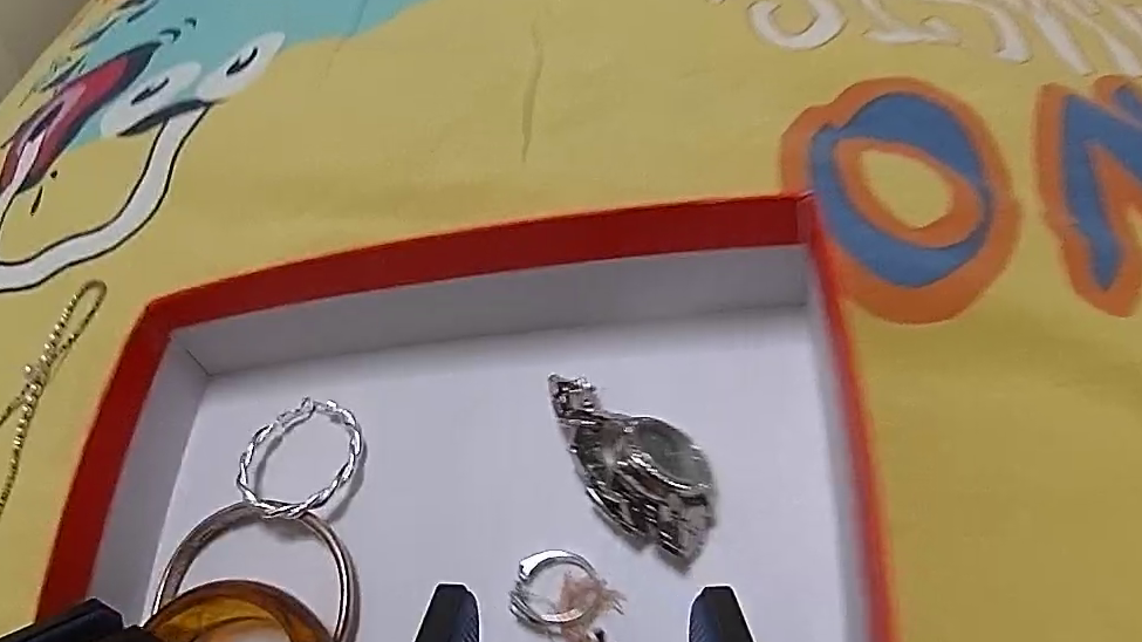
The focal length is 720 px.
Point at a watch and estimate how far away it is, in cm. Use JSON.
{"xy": [642, 464], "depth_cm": 16.9}
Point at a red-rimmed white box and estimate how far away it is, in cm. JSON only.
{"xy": [471, 250], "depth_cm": 18.0}
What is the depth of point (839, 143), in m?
0.223
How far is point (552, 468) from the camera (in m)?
0.176
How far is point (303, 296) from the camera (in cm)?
19.4
